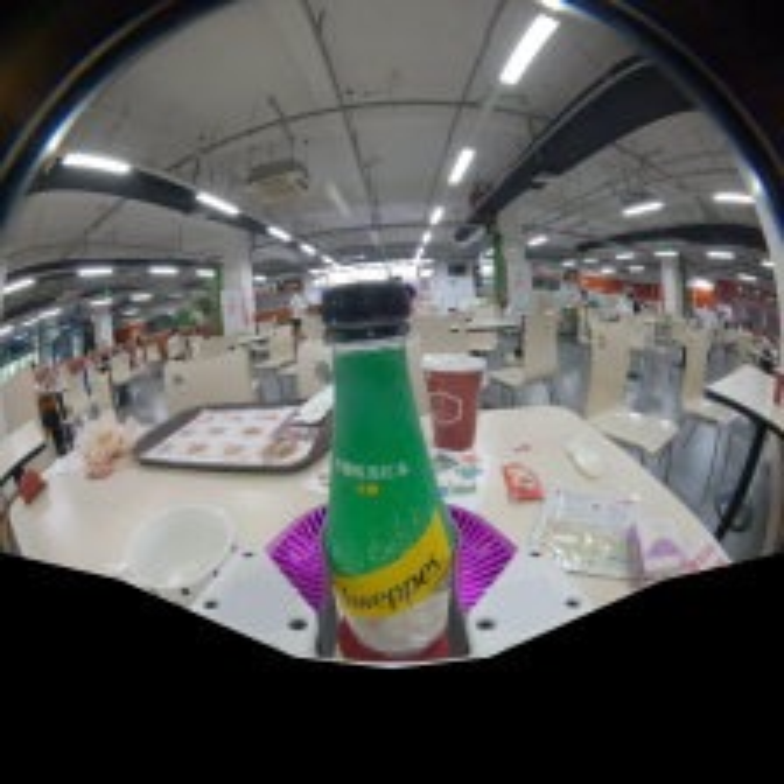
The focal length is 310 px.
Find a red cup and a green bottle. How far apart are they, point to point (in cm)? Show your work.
Red cup: pixel (453, 379), depth ≈ 39.5 cm
Green bottle: pixel (386, 533), depth ≈ 8.7 cm
Gap across the image ≈ 9.8 cm
Depth gap = 39.5 - 8.7 = 30.8 cm
Distance = √(gap across the image² + depth gap²) = √(9.8² + 30.8²) = 32.3 cm
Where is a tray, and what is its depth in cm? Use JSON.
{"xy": [148, 442], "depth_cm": 45.6}
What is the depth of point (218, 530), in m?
0.182
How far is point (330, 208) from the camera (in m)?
5.659
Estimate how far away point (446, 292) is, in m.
7.613
